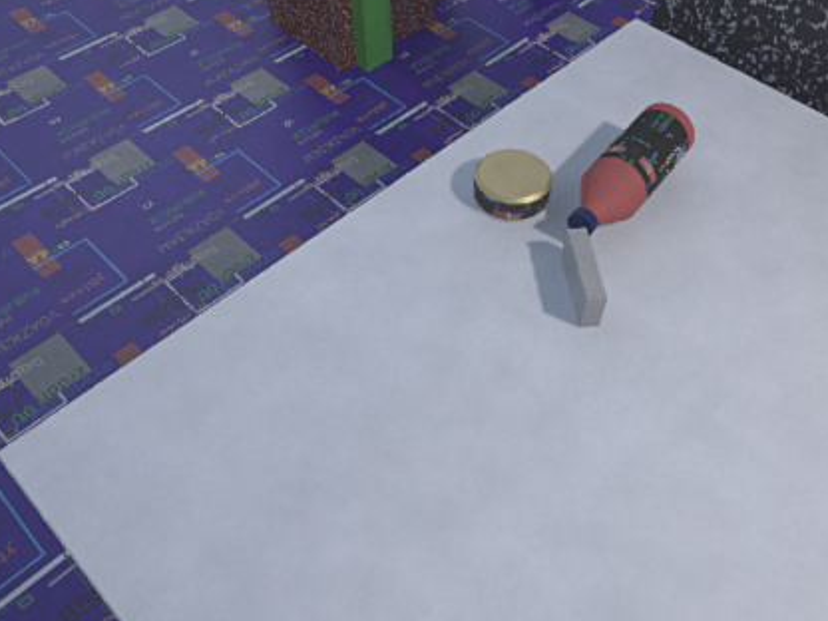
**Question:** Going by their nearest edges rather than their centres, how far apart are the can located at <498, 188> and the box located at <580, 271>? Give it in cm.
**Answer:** 6.0

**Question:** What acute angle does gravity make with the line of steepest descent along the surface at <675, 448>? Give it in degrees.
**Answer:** 90

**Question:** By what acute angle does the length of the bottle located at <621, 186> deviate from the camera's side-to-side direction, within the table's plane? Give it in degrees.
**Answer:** 51

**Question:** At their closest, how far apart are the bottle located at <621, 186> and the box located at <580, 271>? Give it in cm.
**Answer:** 0.7

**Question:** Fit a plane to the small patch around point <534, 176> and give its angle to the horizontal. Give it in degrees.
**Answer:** 0

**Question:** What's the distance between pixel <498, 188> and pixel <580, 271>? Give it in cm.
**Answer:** 14.3

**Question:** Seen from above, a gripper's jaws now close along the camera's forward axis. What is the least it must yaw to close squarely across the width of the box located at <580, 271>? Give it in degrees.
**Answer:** 85

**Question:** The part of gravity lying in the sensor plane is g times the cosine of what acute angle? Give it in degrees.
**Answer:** 54

